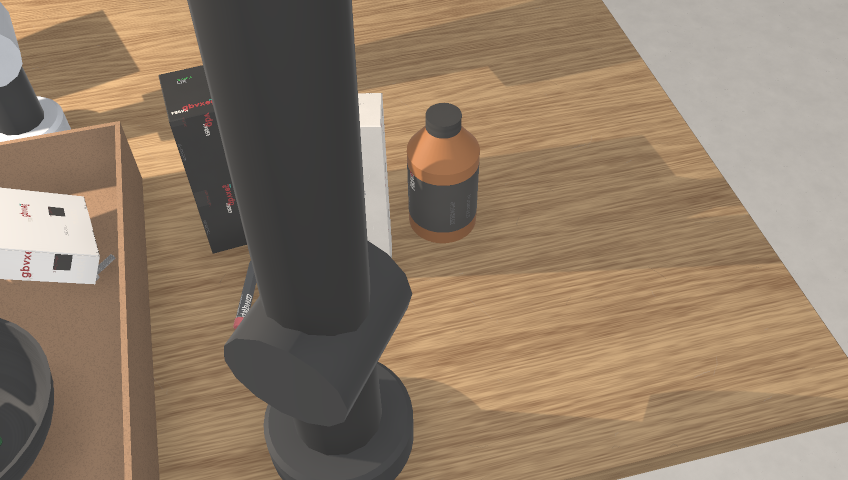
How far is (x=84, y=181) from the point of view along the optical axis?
0.779 m

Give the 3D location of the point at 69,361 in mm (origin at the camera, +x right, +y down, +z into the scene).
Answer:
(-290, 99, 660)

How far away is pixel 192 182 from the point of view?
2.185 ft

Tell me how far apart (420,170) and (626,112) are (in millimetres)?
291

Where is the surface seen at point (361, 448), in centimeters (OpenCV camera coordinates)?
(-4.4, 14.8, 57.4)

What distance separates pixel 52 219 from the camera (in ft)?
2.247

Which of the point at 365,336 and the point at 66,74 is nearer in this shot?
the point at 365,336

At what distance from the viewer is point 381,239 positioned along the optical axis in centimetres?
67.4

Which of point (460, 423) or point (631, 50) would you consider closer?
point (460, 423)

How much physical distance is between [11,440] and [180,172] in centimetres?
30.1

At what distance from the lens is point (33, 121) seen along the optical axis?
2.602ft

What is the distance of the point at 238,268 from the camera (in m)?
0.725

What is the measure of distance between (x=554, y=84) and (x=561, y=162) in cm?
12.3

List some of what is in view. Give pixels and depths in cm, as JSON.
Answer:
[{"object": "pencil", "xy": [246, 296], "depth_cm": 69.3}]

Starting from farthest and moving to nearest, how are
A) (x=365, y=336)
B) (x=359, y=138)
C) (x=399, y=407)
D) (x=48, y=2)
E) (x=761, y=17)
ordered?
(x=761, y=17) → (x=48, y=2) → (x=399, y=407) → (x=365, y=336) → (x=359, y=138)

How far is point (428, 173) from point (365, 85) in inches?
9.91

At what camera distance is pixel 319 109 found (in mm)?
334

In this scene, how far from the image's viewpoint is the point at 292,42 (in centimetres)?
30.3
